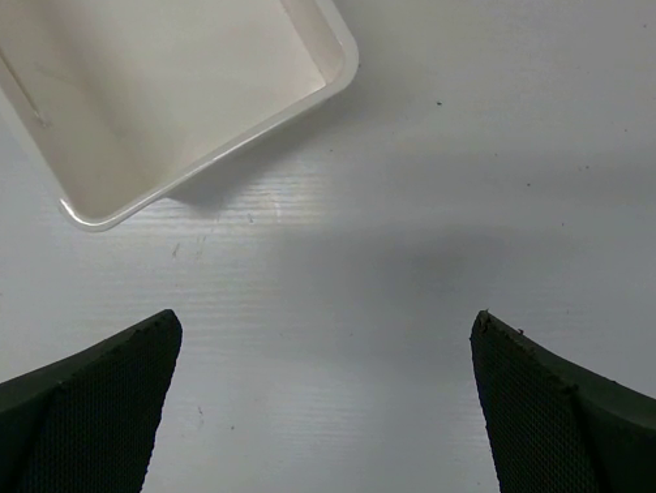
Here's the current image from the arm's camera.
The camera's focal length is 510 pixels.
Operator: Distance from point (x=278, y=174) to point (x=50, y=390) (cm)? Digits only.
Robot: 23.3
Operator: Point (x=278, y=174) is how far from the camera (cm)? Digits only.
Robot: 31.0
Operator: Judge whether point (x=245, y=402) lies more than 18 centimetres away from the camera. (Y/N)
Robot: Y
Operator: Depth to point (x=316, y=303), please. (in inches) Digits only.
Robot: 12.5
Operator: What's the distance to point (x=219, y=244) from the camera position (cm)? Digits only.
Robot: 31.4
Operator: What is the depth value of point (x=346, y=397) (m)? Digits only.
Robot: 0.322
